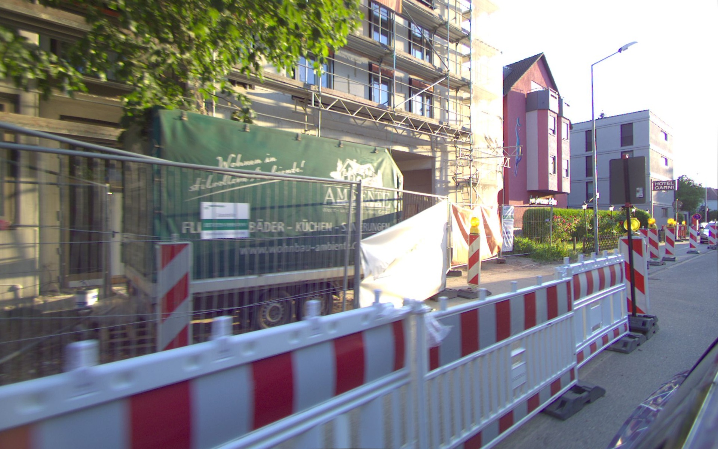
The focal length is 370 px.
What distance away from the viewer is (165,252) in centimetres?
349

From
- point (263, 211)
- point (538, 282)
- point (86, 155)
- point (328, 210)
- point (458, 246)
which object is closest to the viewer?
point (86, 155)

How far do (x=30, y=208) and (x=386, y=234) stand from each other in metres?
7.41

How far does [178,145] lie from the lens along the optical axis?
3.96m

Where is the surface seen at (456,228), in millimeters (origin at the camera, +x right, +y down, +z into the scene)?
(2938, 236, 10663)

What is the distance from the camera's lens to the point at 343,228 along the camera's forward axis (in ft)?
17.4

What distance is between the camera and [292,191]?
15.8ft

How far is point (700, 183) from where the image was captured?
61.1 meters

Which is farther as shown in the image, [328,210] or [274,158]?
[274,158]

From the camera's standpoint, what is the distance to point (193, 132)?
408cm

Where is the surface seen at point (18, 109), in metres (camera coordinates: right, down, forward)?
(-6.74, -2.15, 7.45)

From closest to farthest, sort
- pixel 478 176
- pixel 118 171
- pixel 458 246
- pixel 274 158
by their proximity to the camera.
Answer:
pixel 118 171
pixel 274 158
pixel 458 246
pixel 478 176

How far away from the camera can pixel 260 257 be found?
4606mm

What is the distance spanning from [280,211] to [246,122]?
1173mm

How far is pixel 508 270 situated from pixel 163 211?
1014 centimetres

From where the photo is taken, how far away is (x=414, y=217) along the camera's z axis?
5868mm

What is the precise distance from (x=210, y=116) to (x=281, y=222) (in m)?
1.41

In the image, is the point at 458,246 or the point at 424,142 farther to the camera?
the point at 424,142

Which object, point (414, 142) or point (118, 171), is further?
point (414, 142)

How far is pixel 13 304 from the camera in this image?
24.1 ft

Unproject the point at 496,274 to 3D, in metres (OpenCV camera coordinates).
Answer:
(3.97, 1.45, 10.37)

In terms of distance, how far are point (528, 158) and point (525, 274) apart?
19.1 metres

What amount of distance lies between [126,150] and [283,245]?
2218 mm
